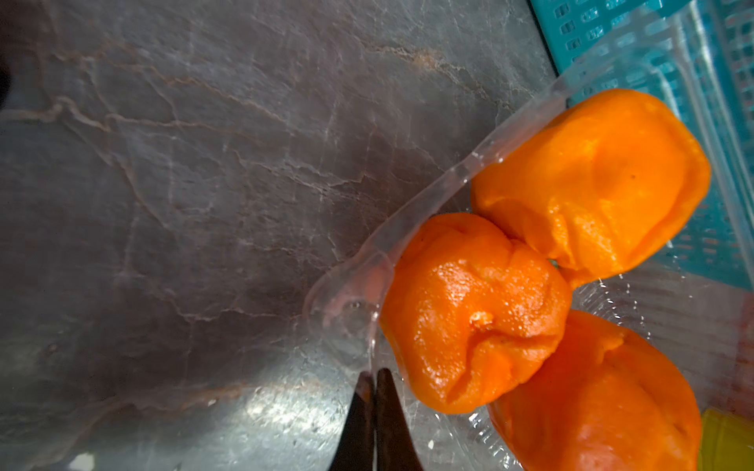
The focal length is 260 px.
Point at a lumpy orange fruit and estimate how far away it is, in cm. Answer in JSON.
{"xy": [601, 187], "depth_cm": 9.4}
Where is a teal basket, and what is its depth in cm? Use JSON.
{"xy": [574, 22], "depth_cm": 16.9}
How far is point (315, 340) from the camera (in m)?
0.123
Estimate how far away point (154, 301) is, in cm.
9.6
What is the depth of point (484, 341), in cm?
9.8
